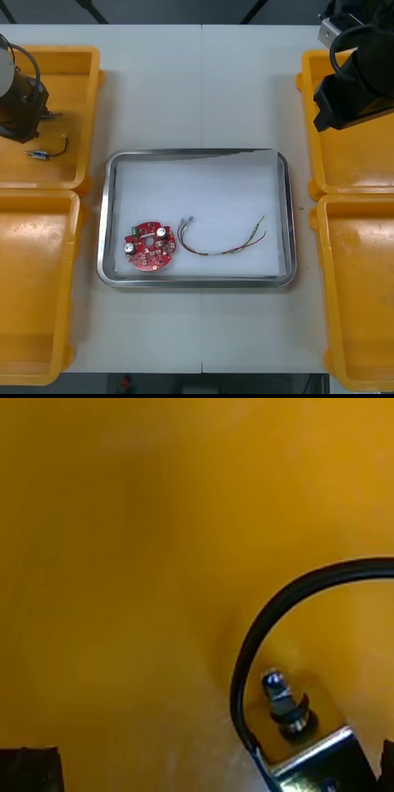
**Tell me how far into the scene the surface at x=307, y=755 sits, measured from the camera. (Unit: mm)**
In this image, the depth of the surface at x=307, y=755 is roughly 107 millimetres.

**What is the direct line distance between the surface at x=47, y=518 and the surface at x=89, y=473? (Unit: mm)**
From the surface at x=47, y=518 to the surface at x=89, y=473 it is 9 millimetres.

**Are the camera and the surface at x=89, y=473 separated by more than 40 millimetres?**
yes

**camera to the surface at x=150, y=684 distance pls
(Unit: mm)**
Looking through the camera, the surface at x=150, y=684 is about 114 millimetres away.

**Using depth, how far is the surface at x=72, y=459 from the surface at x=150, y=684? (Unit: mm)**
The surface at x=72, y=459 and the surface at x=150, y=684 are 38 millimetres apart.

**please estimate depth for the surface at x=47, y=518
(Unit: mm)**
The surface at x=47, y=518 is at a depth of 99 millimetres.

